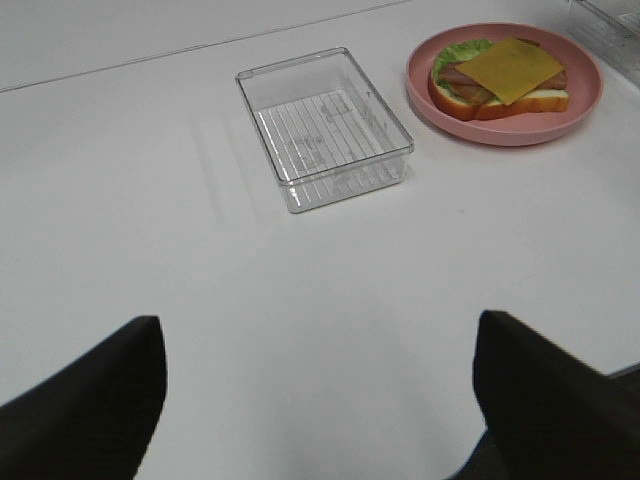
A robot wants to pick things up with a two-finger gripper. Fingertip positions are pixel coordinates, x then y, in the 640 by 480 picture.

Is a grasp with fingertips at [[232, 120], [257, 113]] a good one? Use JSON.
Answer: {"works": false, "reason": "off_balance"}

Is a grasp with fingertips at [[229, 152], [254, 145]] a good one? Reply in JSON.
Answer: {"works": false, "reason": "finger_hits_object"}

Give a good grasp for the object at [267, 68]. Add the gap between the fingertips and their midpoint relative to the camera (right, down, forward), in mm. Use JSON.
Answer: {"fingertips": [[362, 135], [415, 139]], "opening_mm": 54, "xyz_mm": [73, -84, 511]}

